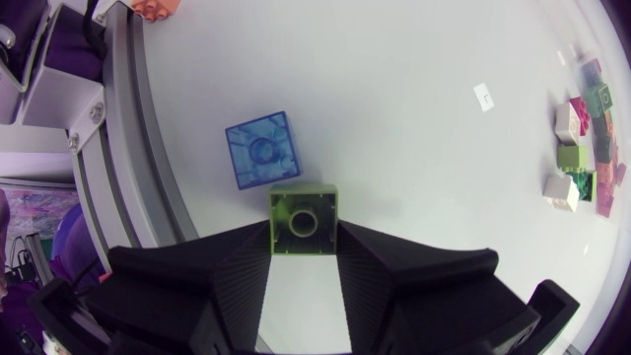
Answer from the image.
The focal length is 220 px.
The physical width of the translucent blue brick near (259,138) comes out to thirty-one millimetres.
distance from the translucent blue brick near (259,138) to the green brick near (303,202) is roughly thirty-seven millimetres
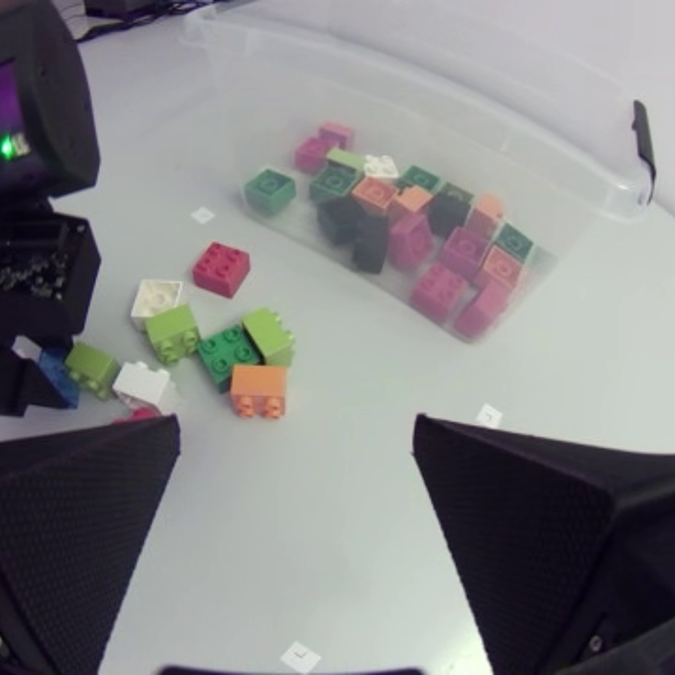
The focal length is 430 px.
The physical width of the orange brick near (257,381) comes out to thirty-one millimetres.
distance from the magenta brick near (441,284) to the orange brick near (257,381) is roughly one hundred thirty-three millimetres
